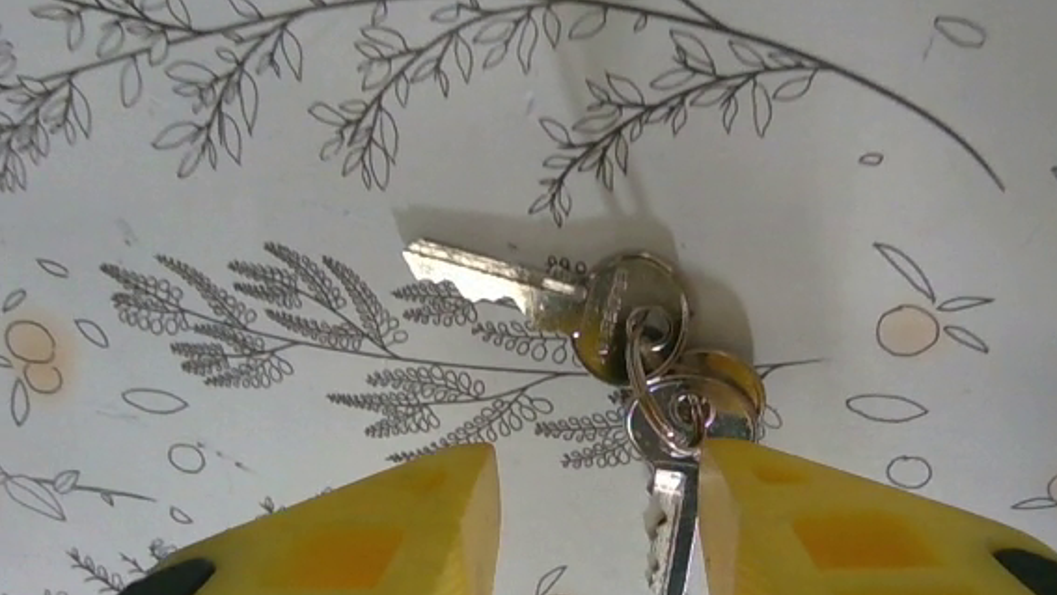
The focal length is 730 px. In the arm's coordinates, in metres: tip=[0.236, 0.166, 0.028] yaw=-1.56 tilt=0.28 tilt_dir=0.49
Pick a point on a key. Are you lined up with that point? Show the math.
Key: at (588, 308)
Spot straight below the gripper: (614, 411)
Gap right in the picture ≈ -0.004 m
Gap up in the picture ≈ 0.017 m
Picture right, in the arm's axes = (cos(yaw), sin(yaw)) = (cos(-1.56), sin(-1.56)) = (0.011, -1.000)
Picture up, in the arm's axes = (-sin(yaw), cos(yaw)) = (1.000, 0.011)
Move = gap right × picture right + gap up × picture up = -0.004 × (0.011, -1.000) + 0.017 × (1.000, 0.011) = (0.017, 0.004) m
Goal = tip + move = (0.236, 0.166) + (0.017, 0.004) = (0.253, 0.170) m
Distance to move = √(0.017² + 0.004²) = 0.017 m
Lined up (within 0.02 m)? 0.017 < 0.02, so yes
